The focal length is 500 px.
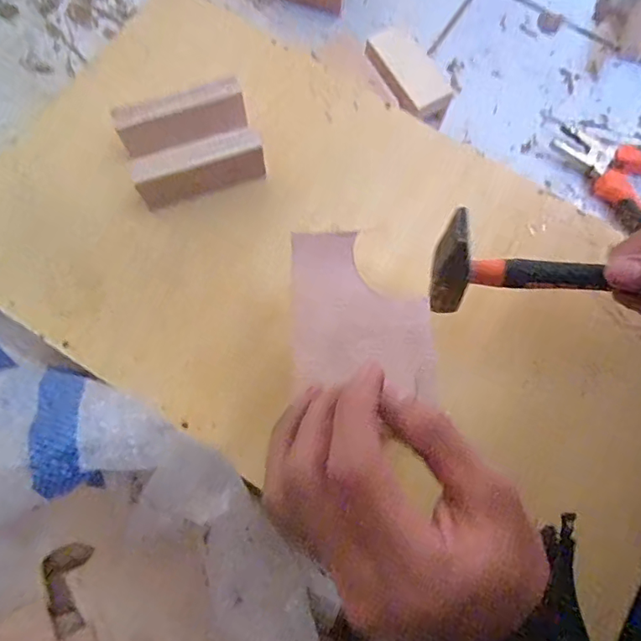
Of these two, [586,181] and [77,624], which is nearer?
[77,624]

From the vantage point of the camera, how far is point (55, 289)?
1.175 ft

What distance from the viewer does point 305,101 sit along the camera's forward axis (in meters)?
0.401

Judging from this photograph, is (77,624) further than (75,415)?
Yes

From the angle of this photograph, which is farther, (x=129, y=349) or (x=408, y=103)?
(x=408, y=103)

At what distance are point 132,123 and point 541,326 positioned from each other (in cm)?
32.7

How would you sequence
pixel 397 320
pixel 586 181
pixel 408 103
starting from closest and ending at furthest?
pixel 397 320 → pixel 408 103 → pixel 586 181

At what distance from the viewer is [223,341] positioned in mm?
346

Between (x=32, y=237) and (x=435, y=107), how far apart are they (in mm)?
368

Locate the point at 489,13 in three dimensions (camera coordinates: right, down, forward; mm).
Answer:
(197, -359, 585)

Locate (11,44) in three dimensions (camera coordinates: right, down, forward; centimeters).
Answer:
(-35.0, -31.2, 56.6)

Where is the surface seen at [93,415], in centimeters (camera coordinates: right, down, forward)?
(-12.6, 5.3, 27.8)

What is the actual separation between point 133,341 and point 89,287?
2.10 inches

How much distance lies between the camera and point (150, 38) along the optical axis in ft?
1.361

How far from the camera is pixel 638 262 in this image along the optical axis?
0.853 feet

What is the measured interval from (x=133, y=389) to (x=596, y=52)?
0.609 m

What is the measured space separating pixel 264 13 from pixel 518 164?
33.9cm

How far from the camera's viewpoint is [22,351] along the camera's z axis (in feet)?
1.184

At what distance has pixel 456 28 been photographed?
579mm

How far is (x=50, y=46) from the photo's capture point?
0.568 m

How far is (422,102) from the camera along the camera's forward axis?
0.474 metres

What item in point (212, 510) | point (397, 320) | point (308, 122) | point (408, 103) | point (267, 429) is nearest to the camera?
point (397, 320)

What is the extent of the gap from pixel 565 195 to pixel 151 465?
48.8 cm
